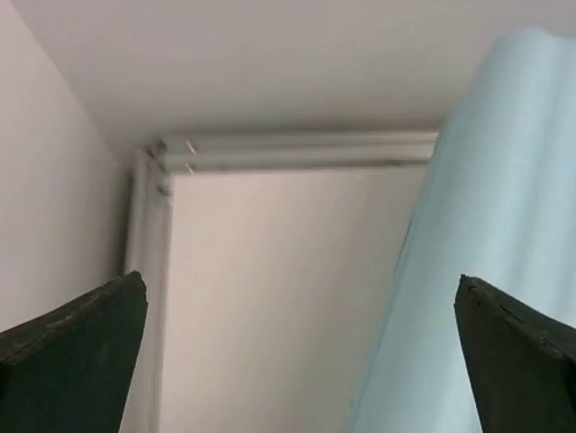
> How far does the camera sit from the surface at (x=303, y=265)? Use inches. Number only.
23.0
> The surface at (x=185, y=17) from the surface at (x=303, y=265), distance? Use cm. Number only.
28.1
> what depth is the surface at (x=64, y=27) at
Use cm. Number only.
49.1
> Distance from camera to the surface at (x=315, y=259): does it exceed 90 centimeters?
no
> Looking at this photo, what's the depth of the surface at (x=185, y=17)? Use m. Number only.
0.487
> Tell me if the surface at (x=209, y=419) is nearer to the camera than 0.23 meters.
no
